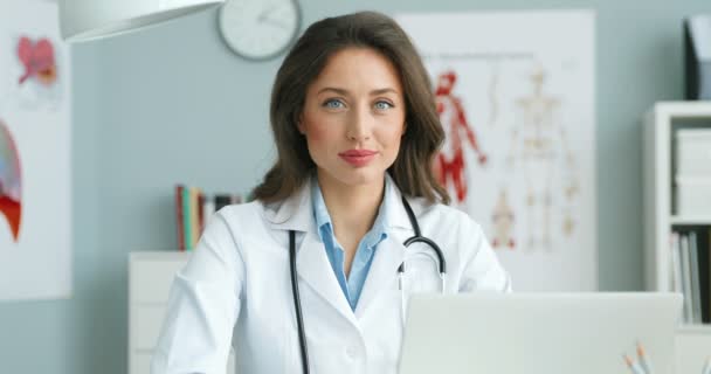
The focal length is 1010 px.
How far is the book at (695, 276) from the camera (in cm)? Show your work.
Edges: (692, 230), (698, 322)
Real size ≈ 31.1 cm
Apparent size = √((698 - 692)² + (322 - 230)²) = 92 px
Distance from the camera = focal length × real size / apparent size = 1010 × 31.1 / 92 = 341.4 cm
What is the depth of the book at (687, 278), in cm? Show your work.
Edges: (684, 234), (689, 323)
Real size ≈ 29.9 cm
Apparent size = √((689 - 684)² + (323 - 234)²) = 89 px
Distance from the camera = focal length × real size / apparent size = 1010 × 29.9 / 89 = 339.3 cm
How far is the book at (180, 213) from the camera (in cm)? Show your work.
Edges: (178, 184), (180, 250)
Real size ≈ 25.1 cm
Apparent size = √((180 - 178)² + (250 - 184)²) = 66 px
Distance from the camera = focal length × real size / apparent size = 1010 × 25.1 / 66 = 384.1 cm
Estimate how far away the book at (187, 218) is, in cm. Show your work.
Edges: (186, 187), (188, 249)
Real size ≈ 23.6 cm
Apparent size = √((188 - 186)² + (249 - 187)²) = 62 px
Distance from the camera = focal length × real size / apparent size = 1010 × 23.6 / 62 = 384.5 cm
